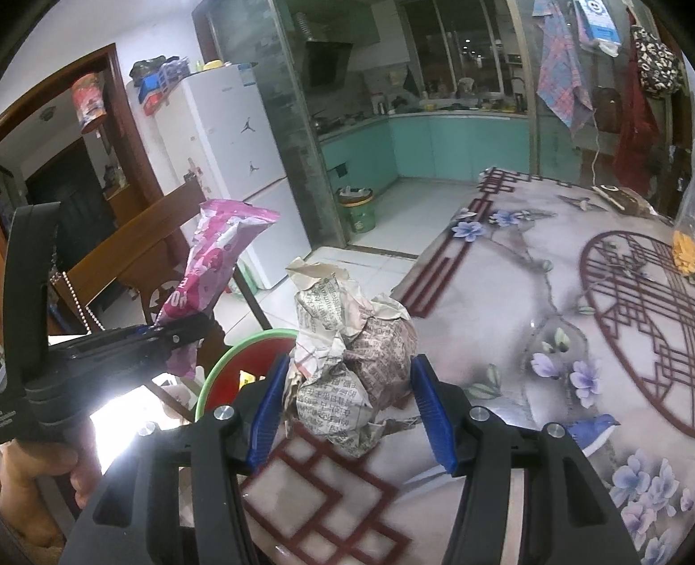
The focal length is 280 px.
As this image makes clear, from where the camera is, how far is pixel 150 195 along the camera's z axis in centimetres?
149.4

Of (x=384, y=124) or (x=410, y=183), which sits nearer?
(x=384, y=124)

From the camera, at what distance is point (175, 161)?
4.658 ft

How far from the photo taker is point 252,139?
1.39m

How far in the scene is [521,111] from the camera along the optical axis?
5.985 feet

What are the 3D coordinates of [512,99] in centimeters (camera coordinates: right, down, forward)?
(163.3, -185.4, 191.8)

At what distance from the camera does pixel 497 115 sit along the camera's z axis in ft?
6.05

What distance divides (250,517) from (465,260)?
39.7cm

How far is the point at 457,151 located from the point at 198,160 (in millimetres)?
2227

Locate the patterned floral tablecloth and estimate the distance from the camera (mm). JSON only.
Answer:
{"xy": [506, 277], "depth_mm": 317}

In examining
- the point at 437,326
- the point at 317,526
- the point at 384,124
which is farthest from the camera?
the point at 384,124

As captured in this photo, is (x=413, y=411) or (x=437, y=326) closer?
(x=413, y=411)

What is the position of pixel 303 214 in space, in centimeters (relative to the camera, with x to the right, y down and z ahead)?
(-32.5, -51.0, 199.8)

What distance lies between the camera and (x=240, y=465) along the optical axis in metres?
0.06

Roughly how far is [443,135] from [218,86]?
2031mm

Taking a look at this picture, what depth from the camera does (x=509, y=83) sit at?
188.4 centimetres

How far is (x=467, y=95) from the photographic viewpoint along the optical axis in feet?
7.10

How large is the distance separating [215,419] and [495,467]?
79 mm
